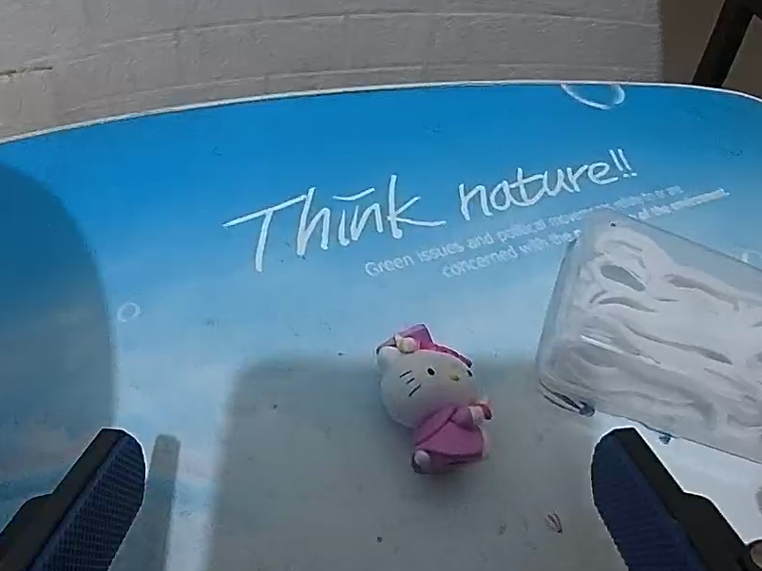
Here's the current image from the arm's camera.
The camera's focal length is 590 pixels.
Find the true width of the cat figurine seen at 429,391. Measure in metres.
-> 0.020 m
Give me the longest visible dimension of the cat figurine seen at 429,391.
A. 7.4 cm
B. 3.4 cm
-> B
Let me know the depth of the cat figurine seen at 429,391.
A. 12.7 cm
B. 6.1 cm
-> A
